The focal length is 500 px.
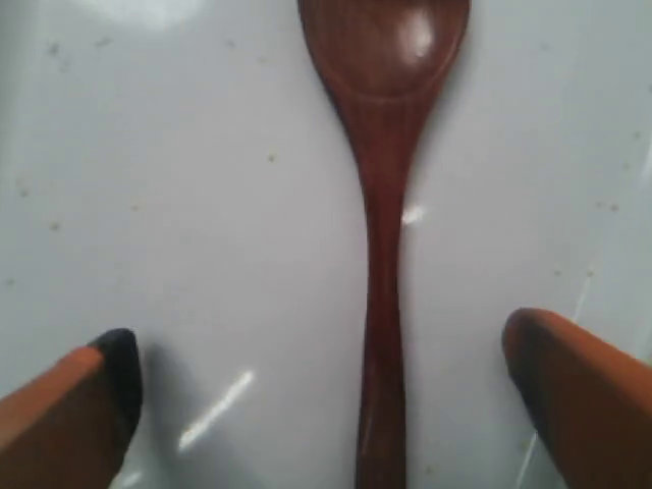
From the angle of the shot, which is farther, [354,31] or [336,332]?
[336,332]

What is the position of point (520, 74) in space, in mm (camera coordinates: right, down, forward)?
(53, -40, 137)

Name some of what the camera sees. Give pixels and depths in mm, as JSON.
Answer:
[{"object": "white tray", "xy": [183, 204], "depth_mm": 135}, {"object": "wooden spoon", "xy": [382, 254], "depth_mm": 125}]

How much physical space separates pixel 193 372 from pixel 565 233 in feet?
0.364

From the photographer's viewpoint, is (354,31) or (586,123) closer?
(354,31)

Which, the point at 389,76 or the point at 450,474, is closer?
the point at 389,76

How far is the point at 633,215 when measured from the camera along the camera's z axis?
0.143 metres

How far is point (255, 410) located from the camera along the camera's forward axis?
5.61 inches

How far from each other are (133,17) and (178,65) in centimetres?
1.6

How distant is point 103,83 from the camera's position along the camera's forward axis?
13.0 centimetres

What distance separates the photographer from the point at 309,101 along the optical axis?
0.133m

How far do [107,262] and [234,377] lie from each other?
0.046m

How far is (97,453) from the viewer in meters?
0.100

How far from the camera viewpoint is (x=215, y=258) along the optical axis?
13.6 cm

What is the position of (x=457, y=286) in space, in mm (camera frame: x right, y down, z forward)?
(38, 18, 143)

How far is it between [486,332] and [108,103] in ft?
0.396

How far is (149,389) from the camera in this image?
5.37 inches

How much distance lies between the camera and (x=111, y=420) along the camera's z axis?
106 mm
